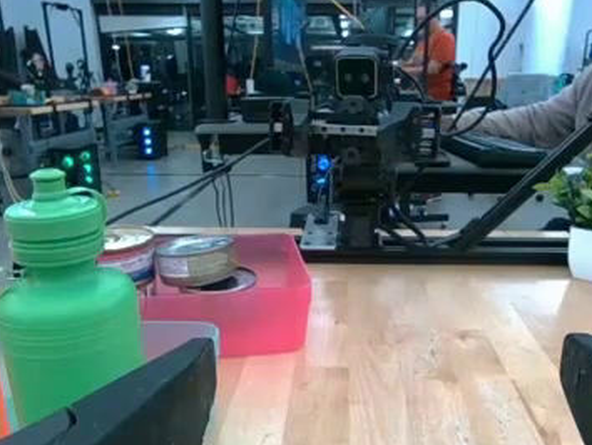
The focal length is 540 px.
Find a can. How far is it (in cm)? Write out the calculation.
Position in the image: (194, 256)
Edges: (156, 261), (236, 261)
Size in the image = 236 - 156 = 80 px
Actual size ≈ 8.2 cm
Distance from the camera = focal length · actual size / size in the image = 540 · 8.2 / 80 = 55.4 cm
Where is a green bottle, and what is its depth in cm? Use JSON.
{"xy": [64, 312], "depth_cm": 27.0}
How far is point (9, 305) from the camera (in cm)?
27.3
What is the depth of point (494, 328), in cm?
55.6
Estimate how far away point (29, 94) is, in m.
4.175
